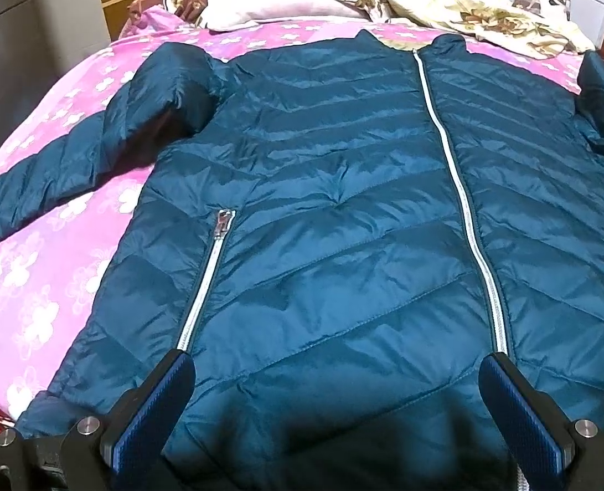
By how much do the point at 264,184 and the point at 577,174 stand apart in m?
0.294

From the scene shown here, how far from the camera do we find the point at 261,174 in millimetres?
248

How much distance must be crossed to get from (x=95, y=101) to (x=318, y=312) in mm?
547

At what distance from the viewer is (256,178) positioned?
9.64 inches

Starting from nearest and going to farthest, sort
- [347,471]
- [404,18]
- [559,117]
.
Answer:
[347,471], [559,117], [404,18]

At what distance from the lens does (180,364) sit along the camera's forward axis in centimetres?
9.8

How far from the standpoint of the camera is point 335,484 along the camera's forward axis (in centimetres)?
12.1

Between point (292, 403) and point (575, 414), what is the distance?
0.139 m

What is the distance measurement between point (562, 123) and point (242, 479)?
0.490m

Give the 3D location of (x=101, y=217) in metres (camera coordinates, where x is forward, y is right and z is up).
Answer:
(0.270, -0.183, 0.027)

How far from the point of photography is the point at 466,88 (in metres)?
0.362

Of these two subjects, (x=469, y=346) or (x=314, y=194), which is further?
(x=314, y=194)

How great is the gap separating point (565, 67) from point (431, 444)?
0.854 meters

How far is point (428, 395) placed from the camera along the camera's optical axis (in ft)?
0.459

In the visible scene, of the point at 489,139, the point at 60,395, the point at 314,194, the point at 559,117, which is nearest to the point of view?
the point at 60,395

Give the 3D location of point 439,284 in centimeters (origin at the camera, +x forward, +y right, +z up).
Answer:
(16.8, 7.2, -2.0)

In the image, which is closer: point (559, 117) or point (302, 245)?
point (302, 245)

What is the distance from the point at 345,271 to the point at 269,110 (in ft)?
0.685

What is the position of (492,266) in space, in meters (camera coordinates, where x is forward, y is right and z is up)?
(0.179, 0.112, -0.011)

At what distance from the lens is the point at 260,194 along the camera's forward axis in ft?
0.767

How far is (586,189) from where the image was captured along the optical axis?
9.25 inches

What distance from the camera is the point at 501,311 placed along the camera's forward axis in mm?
156

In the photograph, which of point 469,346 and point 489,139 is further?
point 489,139
